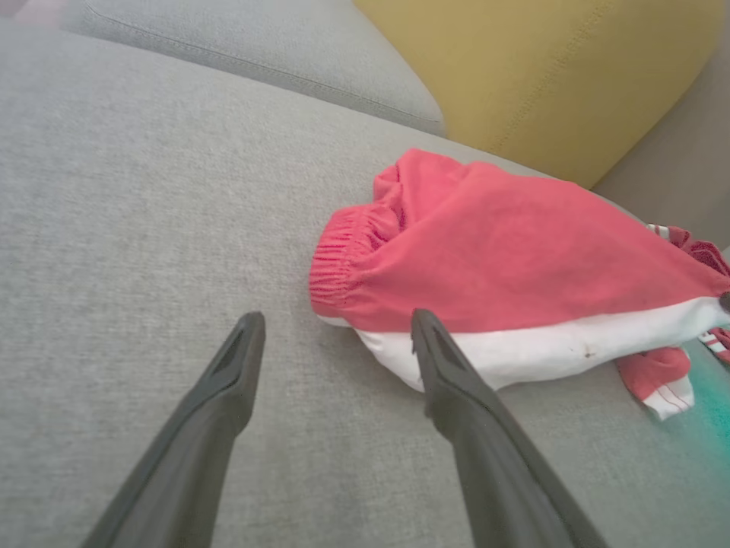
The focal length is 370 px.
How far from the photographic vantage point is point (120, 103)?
198 millimetres

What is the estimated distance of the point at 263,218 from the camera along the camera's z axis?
0.180 metres

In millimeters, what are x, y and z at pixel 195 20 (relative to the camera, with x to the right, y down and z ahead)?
(-202, -302, 432)

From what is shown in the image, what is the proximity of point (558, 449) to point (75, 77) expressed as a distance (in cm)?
32.0

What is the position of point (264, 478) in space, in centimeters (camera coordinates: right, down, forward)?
(-3.1, 6.2, 10.8)

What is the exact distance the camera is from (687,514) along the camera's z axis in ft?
0.611

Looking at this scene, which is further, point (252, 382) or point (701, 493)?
point (701, 493)

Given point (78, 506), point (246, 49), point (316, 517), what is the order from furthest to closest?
point (246, 49) > point (316, 517) > point (78, 506)

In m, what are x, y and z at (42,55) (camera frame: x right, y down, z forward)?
(-0.193, -0.132, 0.205)

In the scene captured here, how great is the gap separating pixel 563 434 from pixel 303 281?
0.462 ft

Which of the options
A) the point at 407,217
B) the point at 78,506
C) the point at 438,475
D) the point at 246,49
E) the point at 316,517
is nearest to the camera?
the point at 78,506

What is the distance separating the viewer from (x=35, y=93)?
0.174 metres

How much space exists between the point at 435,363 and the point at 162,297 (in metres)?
0.100

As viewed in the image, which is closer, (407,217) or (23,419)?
(23,419)

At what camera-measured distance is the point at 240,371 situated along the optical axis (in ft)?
0.264

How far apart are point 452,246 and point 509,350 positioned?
5.1cm

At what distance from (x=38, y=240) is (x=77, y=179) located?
0.125 feet

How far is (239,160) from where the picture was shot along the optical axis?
0.204 meters

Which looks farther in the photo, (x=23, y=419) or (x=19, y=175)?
(x=19, y=175)

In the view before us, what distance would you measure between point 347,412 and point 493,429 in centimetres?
7.3

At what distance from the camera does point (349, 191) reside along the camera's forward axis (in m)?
0.229

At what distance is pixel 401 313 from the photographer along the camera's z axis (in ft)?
0.445

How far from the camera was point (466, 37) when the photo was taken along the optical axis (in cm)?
68.6
